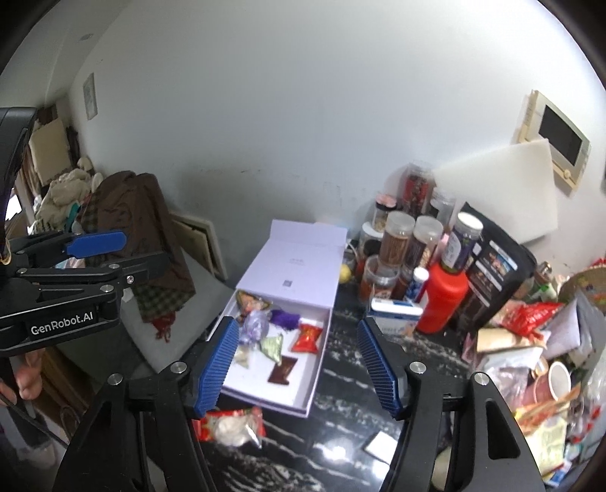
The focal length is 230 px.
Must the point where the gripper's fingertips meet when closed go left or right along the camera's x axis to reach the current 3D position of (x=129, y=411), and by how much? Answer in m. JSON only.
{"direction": "left", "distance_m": 0.061}

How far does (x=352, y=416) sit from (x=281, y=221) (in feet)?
1.76

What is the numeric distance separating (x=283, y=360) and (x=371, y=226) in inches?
16.15

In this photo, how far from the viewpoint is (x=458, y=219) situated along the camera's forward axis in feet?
1.18

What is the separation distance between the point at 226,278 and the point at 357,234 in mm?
814

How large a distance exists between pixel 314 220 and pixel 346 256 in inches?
6.60

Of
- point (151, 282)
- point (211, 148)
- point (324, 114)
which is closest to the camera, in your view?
point (324, 114)

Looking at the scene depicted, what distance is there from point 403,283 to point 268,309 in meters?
0.31

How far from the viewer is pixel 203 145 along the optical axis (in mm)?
765

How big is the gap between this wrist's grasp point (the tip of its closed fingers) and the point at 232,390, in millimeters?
327

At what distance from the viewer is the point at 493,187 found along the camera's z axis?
386 mm

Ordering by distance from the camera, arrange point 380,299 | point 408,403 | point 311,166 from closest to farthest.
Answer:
point 408,403 < point 380,299 < point 311,166

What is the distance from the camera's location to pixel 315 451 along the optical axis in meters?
0.30

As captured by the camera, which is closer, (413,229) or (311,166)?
(413,229)

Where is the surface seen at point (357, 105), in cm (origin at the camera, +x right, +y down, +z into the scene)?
(14.2, -37.2, 46.9)

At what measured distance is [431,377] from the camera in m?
0.07

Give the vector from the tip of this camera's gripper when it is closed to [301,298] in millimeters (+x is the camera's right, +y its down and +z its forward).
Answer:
(4, 49, 362)

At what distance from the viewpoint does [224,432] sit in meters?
0.30

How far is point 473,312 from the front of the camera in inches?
15.69

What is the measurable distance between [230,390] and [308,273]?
0.32m

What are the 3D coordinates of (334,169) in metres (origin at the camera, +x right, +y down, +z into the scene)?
(0.097, -0.245, 0.606)

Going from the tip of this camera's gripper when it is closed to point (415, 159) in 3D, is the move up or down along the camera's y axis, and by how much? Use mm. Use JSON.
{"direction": "up", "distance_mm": 277}

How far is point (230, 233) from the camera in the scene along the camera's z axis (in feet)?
3.25

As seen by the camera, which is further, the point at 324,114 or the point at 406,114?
the point at 324,114

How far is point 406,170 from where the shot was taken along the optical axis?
51.1 centimetres

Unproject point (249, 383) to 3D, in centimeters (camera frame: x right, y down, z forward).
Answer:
(-9.6, 24.3, 40.0)

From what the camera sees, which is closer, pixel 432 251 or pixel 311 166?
pixel 432 251
